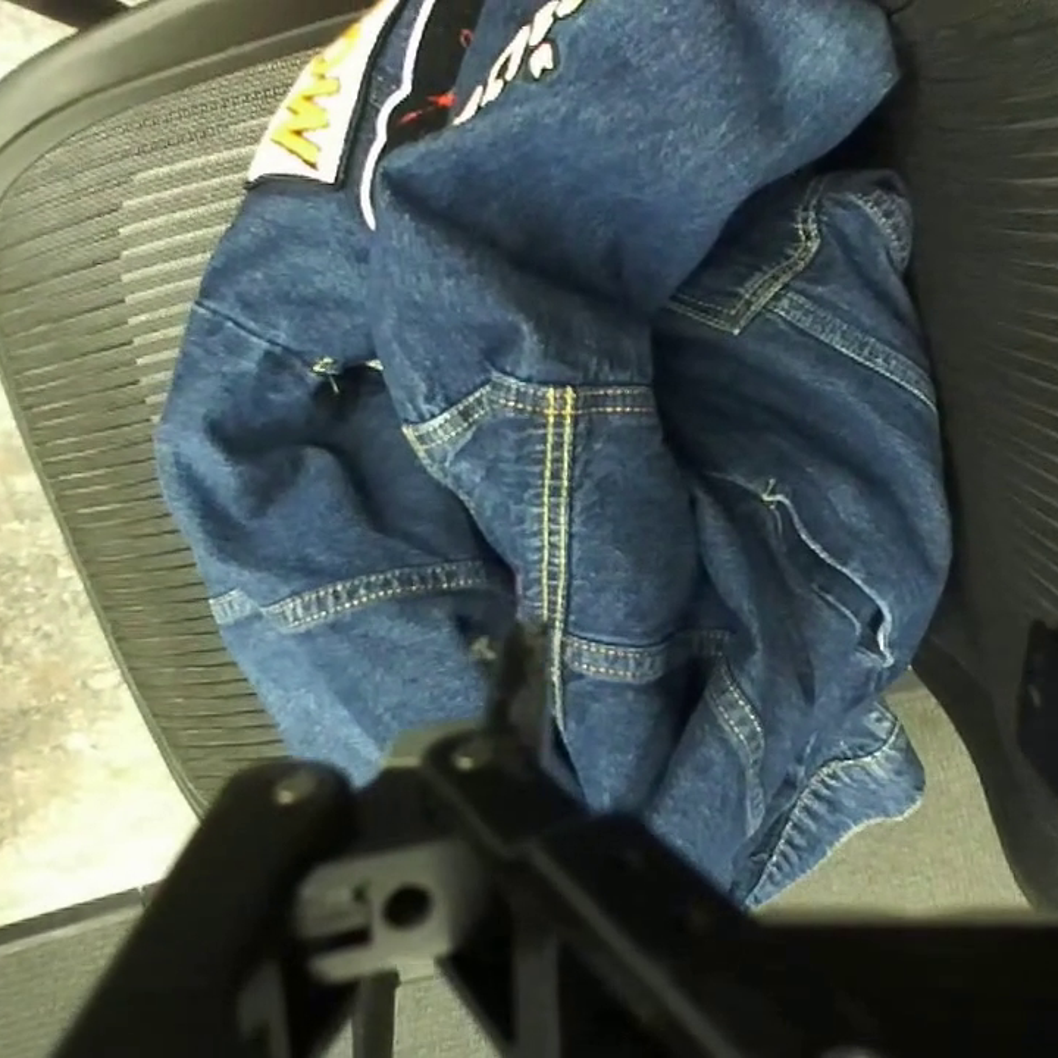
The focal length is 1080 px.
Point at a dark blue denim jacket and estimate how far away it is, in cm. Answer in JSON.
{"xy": [545, 279], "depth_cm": 39.6}
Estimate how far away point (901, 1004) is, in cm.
8.6
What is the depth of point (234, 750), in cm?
63.9
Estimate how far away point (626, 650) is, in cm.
40.6
